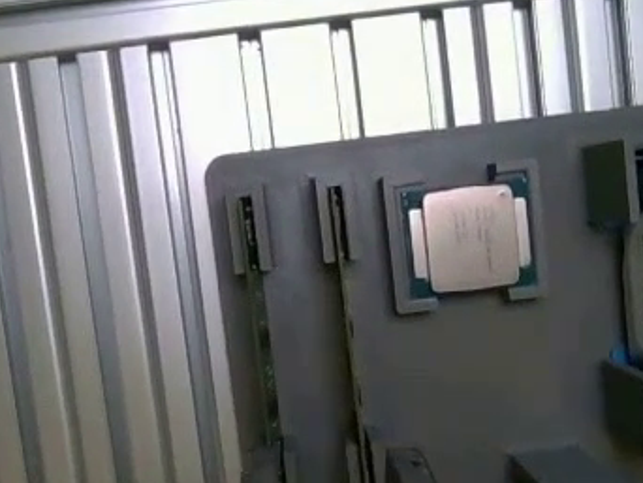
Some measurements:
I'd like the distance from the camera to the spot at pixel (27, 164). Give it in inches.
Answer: about 12.5 in
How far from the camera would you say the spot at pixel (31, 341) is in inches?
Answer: about 12.6 in
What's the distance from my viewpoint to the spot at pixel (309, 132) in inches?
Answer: about 12.8 in
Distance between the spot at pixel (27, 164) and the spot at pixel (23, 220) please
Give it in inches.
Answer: about 1.0 in
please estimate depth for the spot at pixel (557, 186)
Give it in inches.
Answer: about 12.8 in
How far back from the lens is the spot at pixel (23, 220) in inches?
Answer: about 12.5 in
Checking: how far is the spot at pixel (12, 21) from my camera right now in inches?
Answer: about 12.6 in
